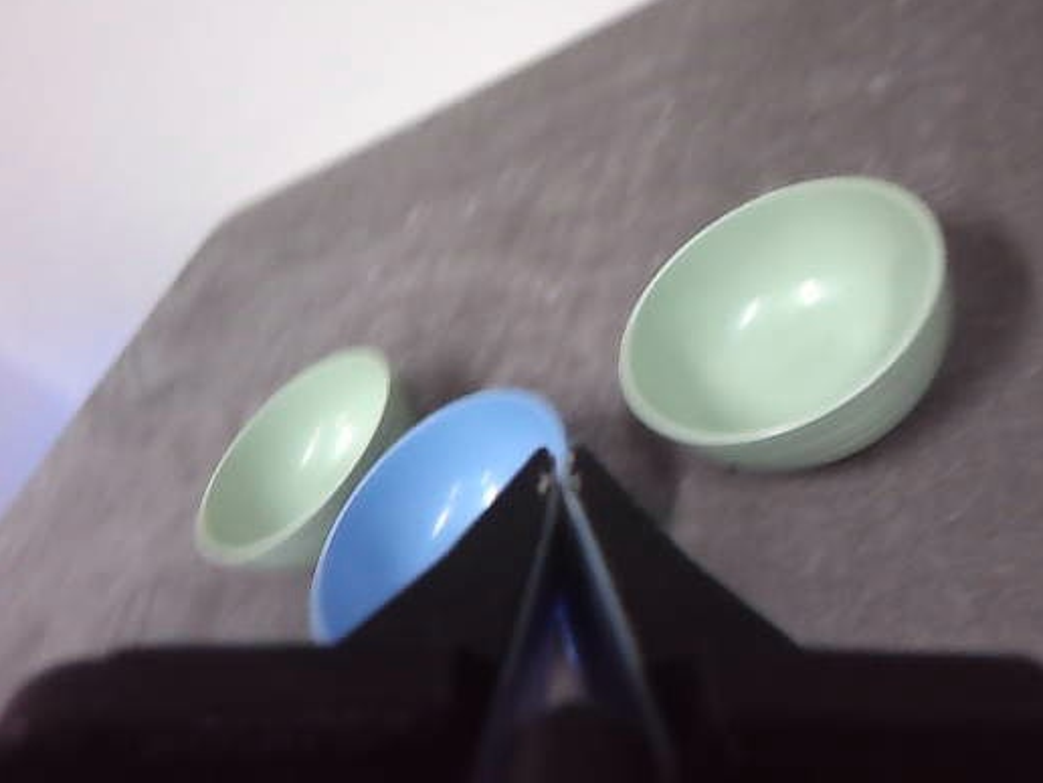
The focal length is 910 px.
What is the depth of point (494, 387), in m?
0.54
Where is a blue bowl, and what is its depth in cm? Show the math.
Pixel: (435, 480)
Opposite edges: (311, 587), (542, 399)
Span in the image = √((542 - 311)² + (587 - 399)²) = 298 px
True span ≈ 13.4 cm
Depth = focal length × true span / span in the image = 910 × 13.4 / 298 = 40.9 cm
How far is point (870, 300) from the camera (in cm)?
39.2
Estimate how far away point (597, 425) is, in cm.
46.3
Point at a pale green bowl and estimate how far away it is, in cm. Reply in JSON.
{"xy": [791, 332], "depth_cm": 41.2}
